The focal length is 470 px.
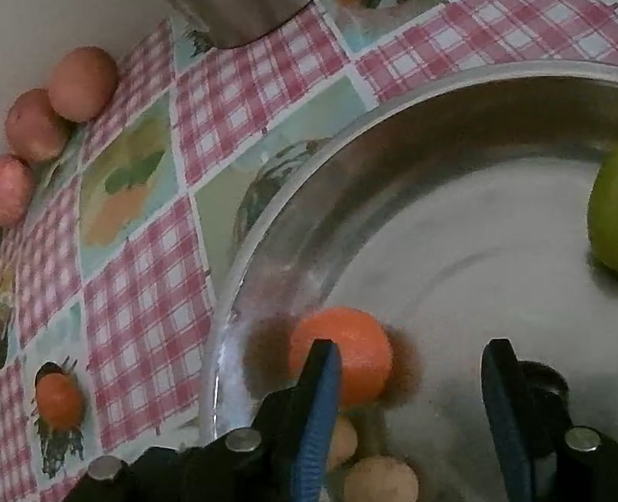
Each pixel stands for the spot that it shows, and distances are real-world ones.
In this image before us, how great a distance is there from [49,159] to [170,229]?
269mm

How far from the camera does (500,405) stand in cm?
8.8

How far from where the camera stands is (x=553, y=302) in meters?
0.146

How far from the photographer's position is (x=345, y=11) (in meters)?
0.261

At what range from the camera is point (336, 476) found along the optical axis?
16.9 centimetres

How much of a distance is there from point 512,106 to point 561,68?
2.4 centimetres

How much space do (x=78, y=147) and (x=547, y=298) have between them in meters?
0.428

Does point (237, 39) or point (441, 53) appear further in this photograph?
point (237, 39)

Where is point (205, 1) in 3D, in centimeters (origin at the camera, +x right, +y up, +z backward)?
(-7.7, 16.3, -27.7)

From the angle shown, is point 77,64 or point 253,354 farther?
point 77,64

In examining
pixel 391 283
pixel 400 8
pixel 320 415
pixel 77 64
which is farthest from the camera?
pixel 77 64

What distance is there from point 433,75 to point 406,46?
0.095 feet

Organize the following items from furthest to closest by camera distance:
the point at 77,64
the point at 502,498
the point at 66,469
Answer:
the point at 77,64, the point at 66,469, the point at 502,498

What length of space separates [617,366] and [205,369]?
15.3 centimetres

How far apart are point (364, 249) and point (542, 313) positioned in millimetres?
76

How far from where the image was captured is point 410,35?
22.4 centimetres

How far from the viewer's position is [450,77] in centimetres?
16.3

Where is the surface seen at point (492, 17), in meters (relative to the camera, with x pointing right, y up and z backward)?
(0.087, 0.118, -0.199)

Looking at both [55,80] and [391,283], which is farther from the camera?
[55,80]

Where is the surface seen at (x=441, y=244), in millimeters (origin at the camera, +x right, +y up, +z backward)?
(51, 2, -176)

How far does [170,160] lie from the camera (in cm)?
30.1

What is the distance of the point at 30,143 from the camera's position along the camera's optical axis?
0.414 metres

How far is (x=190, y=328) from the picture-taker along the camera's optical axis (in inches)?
9.46
